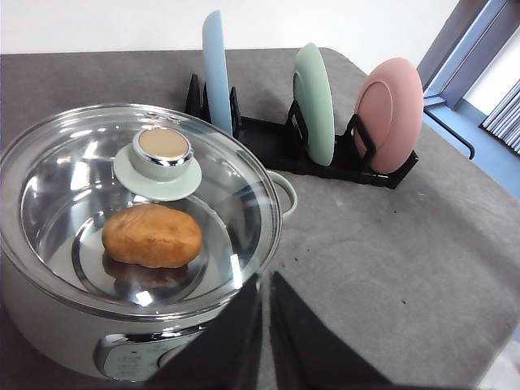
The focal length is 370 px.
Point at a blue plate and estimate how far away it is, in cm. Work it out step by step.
Location: (215, 68)
Edges: (204, 75), (226, 72)
Size in pixels = √((226 − 204)² + (75 − 72)²) = 22 px
Physical size ≈ 3.0 cm
Depth = focal length × physical size / size in pixels = 370 × 3.0 / 22 = 50.5 cm
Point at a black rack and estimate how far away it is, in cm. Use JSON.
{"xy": [276, 142], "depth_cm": 68.4}
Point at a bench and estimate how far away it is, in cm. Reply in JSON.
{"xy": [390, 269], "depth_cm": 56.2}
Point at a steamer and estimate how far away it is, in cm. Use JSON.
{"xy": [49, 326], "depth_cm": 27.4}
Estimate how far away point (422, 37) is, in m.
1.461
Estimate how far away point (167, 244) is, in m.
0.354
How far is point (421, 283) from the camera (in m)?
0.562
